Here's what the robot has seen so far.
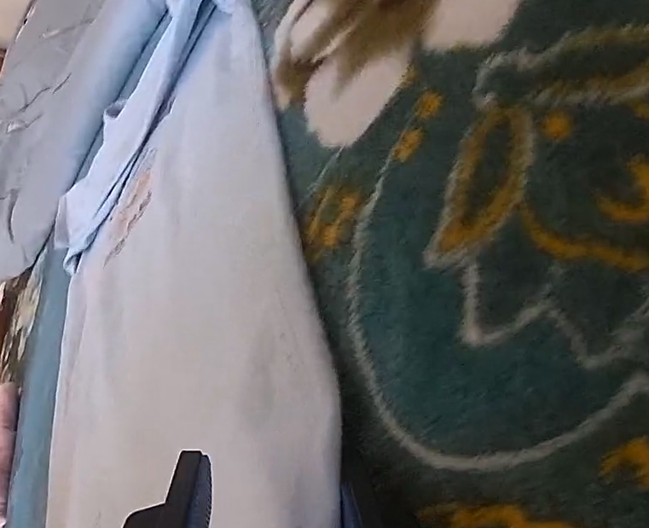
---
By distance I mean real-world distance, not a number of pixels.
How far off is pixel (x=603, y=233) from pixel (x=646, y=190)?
About 1.1cm.
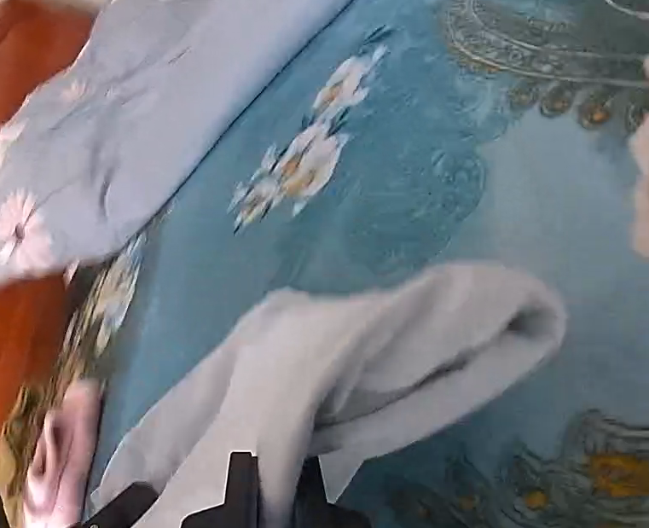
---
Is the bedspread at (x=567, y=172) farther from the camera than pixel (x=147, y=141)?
No.
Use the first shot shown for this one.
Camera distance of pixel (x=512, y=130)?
About 10.6cm.
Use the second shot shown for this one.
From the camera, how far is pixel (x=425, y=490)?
About 20.7cm.
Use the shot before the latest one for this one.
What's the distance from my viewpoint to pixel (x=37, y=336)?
About 62.2cm.
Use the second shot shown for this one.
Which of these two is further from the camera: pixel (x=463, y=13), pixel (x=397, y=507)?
Pixel (x=463, y=13).
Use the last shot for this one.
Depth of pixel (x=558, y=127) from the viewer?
About 23.3cm.
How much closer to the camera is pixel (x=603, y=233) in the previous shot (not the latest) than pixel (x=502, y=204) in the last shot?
16.0cm.
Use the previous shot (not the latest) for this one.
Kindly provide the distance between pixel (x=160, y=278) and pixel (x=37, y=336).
About 47.9cm.
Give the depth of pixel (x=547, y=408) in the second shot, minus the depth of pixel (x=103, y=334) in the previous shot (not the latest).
-14.0cm.
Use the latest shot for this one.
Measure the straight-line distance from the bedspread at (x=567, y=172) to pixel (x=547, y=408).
About 10.6cm.
